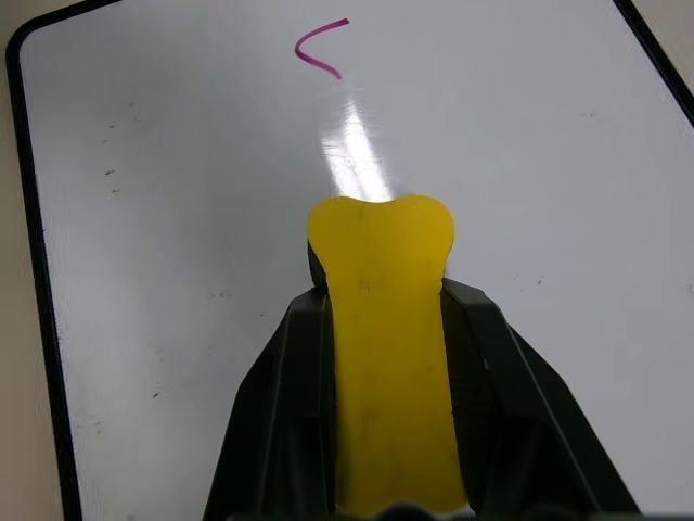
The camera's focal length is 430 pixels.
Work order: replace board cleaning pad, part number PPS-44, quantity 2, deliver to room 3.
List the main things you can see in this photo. There is a whiteboard with a black edge, a purple-pink pen mark, a yellow eraser and black gripper fingers.
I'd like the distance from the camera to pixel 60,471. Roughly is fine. 110 millimeters
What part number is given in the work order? PPS-44
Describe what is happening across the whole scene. A black gripper holds a yellow object with a rounded, bone-like end in front of a glossy white board with a black border. A short curved mark and some small dark smudges are on the board, and a bright reflection shines on its surface.
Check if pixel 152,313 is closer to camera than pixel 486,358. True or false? false
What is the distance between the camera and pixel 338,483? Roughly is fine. 75 millimeters
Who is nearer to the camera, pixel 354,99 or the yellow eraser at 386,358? the yellow eraser at 386,358
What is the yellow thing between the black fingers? It looks like a whiteboard eraser.
